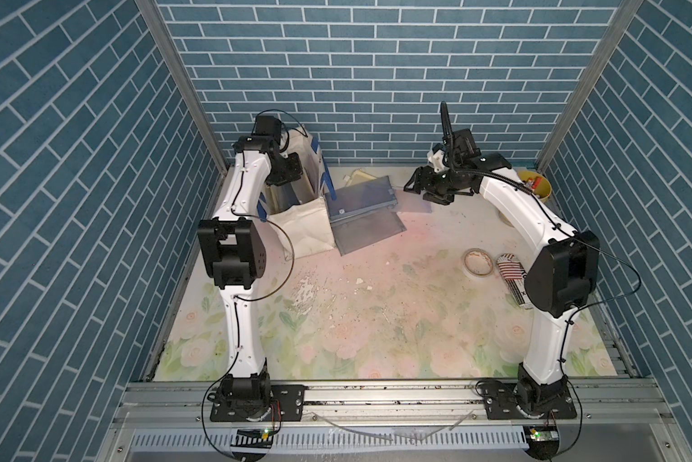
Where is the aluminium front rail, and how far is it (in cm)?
(458, 405), 76.8 cm
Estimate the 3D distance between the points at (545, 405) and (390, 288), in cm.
42.8
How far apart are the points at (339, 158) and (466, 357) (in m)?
0.774
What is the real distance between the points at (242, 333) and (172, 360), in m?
0.339
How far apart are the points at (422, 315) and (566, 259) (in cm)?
46.6
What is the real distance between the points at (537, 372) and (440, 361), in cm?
24.1
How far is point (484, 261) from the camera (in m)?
0.987
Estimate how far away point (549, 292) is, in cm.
52.0
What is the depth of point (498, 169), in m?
0.637
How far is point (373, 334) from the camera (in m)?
0.853
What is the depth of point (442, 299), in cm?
90.9
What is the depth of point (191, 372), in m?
0.796
